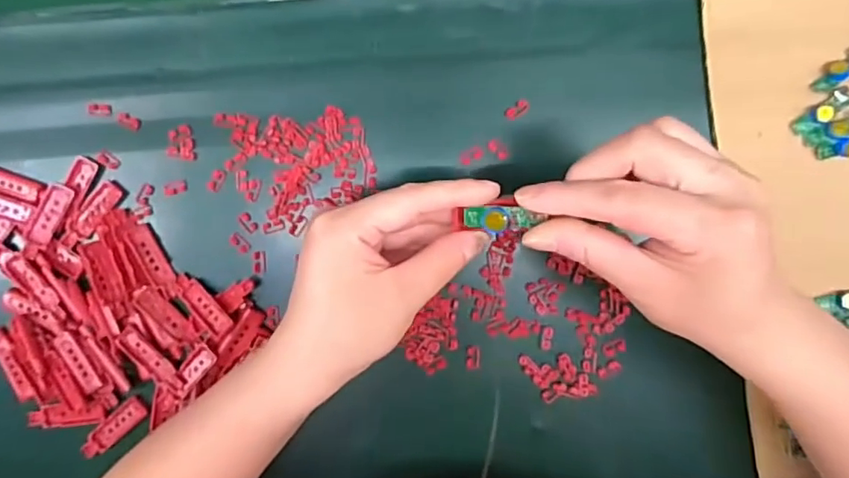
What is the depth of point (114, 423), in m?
0.37
